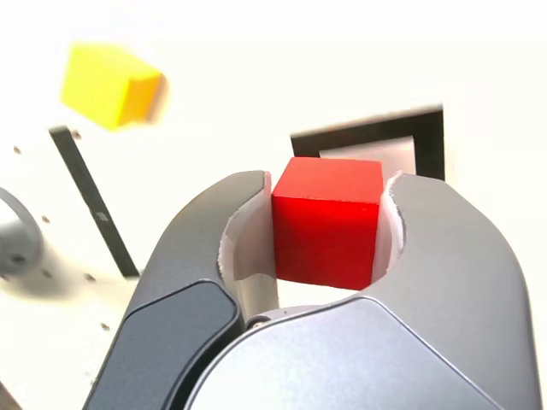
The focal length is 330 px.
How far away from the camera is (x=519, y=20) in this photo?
0.589ft

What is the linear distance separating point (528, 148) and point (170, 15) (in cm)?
24.0

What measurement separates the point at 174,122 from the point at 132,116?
0.03 metres

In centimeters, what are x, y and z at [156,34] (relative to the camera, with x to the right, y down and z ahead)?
(-7.5, -11.3, 21.8)

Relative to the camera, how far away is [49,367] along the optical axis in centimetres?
42.2

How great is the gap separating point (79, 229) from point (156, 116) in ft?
0.47

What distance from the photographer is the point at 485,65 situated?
19.1 centimetres

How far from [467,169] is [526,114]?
43 mm

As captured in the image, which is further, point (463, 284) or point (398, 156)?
point (398, 156)

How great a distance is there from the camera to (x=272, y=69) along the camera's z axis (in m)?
0.21

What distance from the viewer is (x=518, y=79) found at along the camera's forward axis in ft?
0.63

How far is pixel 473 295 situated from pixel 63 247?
0.35m

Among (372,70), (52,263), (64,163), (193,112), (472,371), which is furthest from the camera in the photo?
(52,263)

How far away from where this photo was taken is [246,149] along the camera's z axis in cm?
24.1

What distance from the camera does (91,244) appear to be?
312mm

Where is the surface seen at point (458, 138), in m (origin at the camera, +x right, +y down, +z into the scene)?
(0.119, -0.042, 0.210)

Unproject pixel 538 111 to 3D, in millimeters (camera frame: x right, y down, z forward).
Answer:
(158, -56, 195)

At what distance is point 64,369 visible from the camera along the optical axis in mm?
417

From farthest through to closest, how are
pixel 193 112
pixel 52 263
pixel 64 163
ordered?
1. pixel 52 263
2. pixel 64 163
3. pixel 193 112

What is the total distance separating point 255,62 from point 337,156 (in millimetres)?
82

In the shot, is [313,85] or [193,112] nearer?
[313,85]

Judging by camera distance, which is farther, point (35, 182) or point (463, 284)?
point (35, 182)

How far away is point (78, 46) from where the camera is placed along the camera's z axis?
19.0 centimetres
